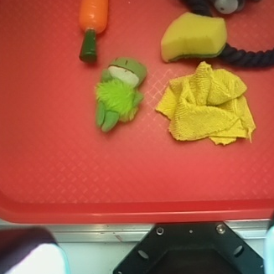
open gripper how much for the yellow cloth at pixel (207,105)?
[A] 37cm [B] 79cm [C] 18cm [D] 8cm
Answer:
[D] 8cm
